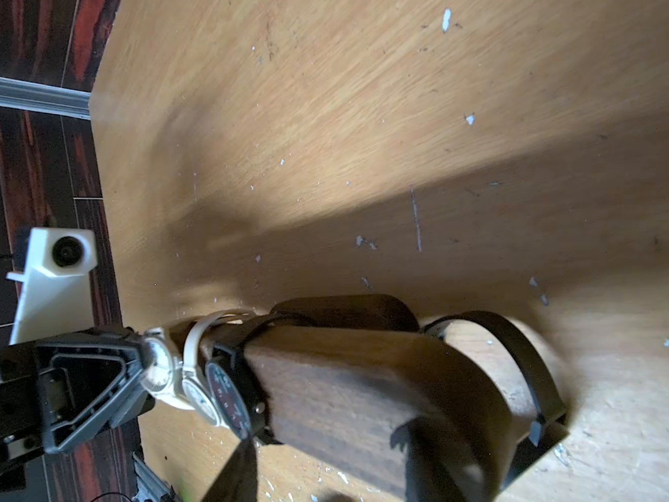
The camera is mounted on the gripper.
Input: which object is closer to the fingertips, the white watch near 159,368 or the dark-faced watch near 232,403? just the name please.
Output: The dark-faced watch.
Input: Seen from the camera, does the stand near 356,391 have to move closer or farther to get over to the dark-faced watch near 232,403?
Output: Farther.
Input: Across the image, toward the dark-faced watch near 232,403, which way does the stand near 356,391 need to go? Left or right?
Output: Left.
